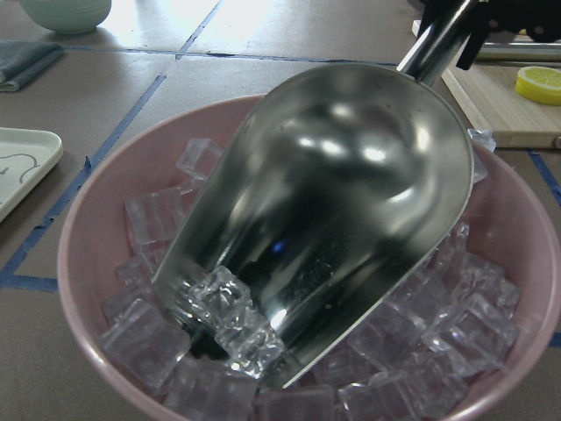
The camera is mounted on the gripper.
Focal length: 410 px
I wonder if pixel (507, 130) is further away from the camera than pixel (430, 174). yes
I wonder if pixel (38, 242) is further away from the camera than pixel (225, 125). yes
I wonder if pixel (358, 176) is further away from the camera than pixel (377, 21). no
How far apart, point to point, are pixel (507, 130) and pixel (225, 125) (cm)? ~27.7 cm
In this picture, how far from the camera is pixel (546, 231) (cm)? ~17.5 cm
Based on this photo, what's the distance between pixel (546, 231) and pixel (358, 176) (cm)? ~8.4 cm
how far between pixel (38, 242) and pixel (377, 21)
[cm] ~59.9 cm
